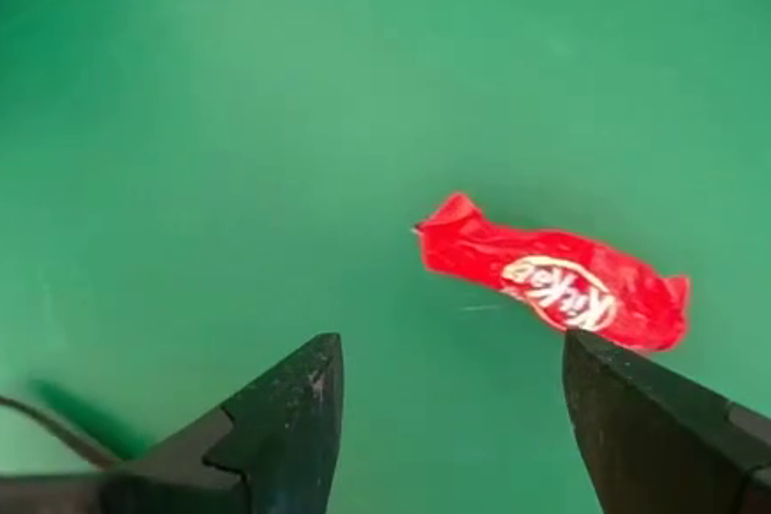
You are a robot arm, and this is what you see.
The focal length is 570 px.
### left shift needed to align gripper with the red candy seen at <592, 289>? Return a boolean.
False

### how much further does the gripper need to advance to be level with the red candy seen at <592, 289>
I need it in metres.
Approx. 0.062 metres

